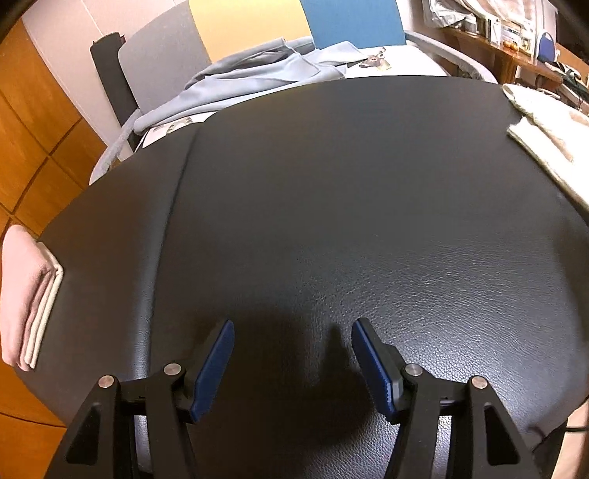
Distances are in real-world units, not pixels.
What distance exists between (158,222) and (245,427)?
25.3 cm

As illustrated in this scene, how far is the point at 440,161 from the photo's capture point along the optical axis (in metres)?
0.205

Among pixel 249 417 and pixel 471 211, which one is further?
pixel 471 211

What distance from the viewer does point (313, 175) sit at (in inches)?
9.06

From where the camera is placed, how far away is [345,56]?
1.856 ft

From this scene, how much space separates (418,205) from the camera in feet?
0.595

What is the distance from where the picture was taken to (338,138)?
257mm

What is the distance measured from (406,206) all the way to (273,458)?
0.213 meters

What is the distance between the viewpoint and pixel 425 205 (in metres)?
0.180

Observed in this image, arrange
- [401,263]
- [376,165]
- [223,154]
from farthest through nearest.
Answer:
[223,154], [376,165], [401,263]

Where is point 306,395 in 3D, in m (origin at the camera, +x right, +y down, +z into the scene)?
(0.008, 0.096, 0.127)

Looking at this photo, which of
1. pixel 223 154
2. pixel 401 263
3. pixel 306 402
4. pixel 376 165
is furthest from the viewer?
pixel 223 154

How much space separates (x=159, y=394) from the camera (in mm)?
58

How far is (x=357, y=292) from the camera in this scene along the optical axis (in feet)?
0.514

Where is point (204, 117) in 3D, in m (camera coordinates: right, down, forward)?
(-0.266, -0.369, 0.617)

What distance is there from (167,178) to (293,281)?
277 millimetres

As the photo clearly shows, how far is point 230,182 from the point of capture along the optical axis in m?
0.261

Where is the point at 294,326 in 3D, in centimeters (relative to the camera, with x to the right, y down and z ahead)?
(0.0, 5.9, 15.5)

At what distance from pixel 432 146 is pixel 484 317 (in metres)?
0.185

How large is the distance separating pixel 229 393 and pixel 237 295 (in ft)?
0.246

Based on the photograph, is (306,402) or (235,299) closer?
(306,402)

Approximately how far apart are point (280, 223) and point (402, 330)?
0.130 meters

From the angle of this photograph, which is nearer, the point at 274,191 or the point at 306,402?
the point at 306,402
